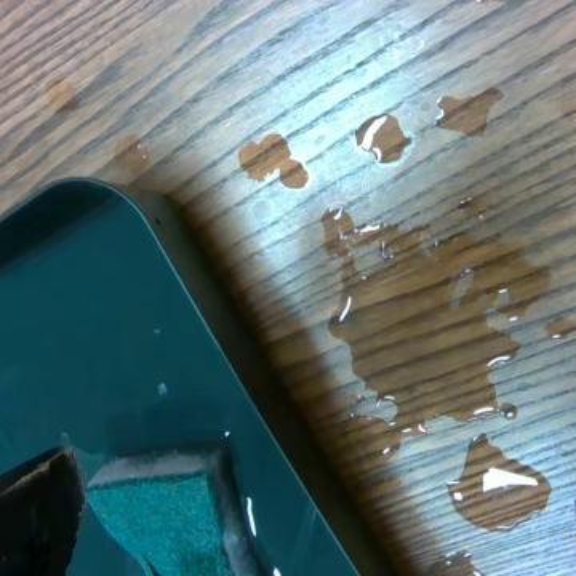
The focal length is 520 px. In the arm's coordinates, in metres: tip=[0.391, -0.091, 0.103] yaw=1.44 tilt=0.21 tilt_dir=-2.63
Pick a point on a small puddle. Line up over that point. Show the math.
Small puddle: pixel (437, 320)
Where the gripper would land: (366, 304)
Offset right in the image: about 0.027 m
Offset up in the image: about -0.005 m
Image right, in the arm's axes = (cos(yaw), sin(yaw)) = (cos(1.44), sin(1.44)) = (0.130, 0.991)
Image up, in the arm's axes = (-sin(yaw), cos(yaw)) = (-0.991, 0.130)
Move = offset right * image right + offset up * image up = 0.027 * (0.130, 0.991) + (-0.005) * (-0.991, 0.130) = (0.008, 0.026) m
Target = tip + move = (0.391, -0.091) + (0.008, 0.026) = (0.399, -0.065) m
Length of the move = sqrt(0.008^2 + 0.026^2) = 0.027 m
Already lined up (within 0.02 m)? 0.027 >= 0.02, so no
